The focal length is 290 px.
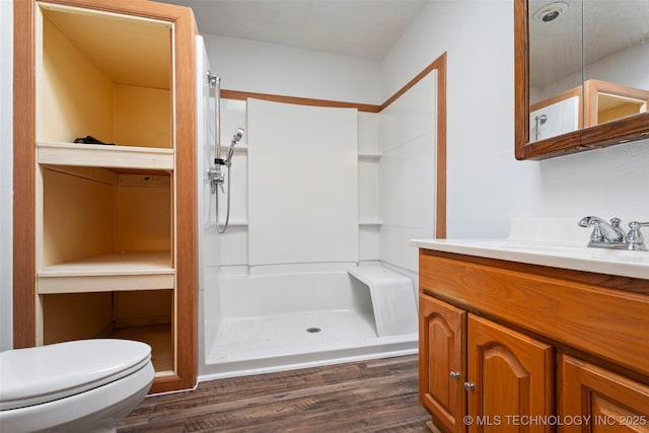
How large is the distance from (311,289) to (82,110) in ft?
6.82

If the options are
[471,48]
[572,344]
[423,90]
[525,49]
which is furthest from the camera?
[423,90]

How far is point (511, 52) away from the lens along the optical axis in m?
1.38

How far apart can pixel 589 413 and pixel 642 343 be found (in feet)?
0.72

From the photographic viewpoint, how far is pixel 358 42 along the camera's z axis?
2.48 metres

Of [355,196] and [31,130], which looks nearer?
[31,130]

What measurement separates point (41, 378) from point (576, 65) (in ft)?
6.78

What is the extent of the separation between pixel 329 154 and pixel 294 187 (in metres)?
0.44

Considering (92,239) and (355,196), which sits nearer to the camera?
(92,239)

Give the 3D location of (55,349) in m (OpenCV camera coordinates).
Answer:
(-0.95, 0.47, 1.02)

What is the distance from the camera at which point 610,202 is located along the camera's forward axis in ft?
3.29

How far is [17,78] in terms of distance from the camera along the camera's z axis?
127 cm

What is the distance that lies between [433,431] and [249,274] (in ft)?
5.74

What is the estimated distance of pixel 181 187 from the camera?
1.47m

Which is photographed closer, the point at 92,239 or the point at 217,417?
the point at 217,417

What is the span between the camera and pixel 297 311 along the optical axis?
2.57m

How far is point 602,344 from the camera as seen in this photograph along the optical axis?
0.59 metres

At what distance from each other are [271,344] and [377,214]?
60.2 inches

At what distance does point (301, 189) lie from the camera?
2598 millimetres

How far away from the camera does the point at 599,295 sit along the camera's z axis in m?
0.60

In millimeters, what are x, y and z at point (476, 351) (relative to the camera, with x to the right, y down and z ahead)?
(484, 430, 918)

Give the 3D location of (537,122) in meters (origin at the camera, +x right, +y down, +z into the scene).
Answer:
(0.90, -0.40, 1.22)

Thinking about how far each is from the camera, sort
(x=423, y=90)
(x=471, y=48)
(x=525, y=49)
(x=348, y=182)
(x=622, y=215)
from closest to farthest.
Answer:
1. (x=622, y=215)
2. (x=525, y=49)
3. (x=471, y=48)
4. (x=423, y=90)
5. (x=348, y=182)
